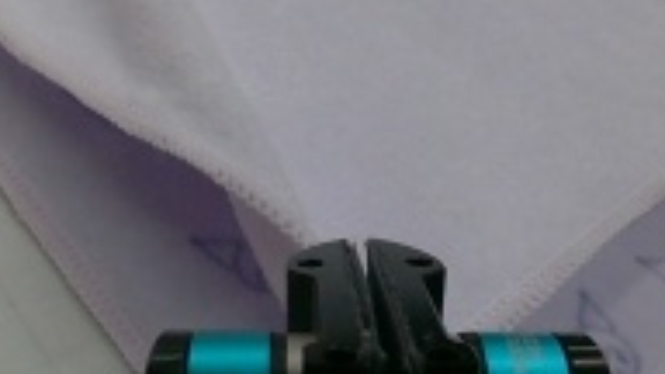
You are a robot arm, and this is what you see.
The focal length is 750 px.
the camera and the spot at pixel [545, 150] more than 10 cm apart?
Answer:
yep
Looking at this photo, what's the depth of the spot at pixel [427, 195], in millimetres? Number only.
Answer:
198
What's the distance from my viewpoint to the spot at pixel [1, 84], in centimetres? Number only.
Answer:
20.1
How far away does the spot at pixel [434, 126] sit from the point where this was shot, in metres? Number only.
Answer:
0.219
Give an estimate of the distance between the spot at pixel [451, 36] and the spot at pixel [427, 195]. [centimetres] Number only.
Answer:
7.7
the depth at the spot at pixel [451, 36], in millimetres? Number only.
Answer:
255
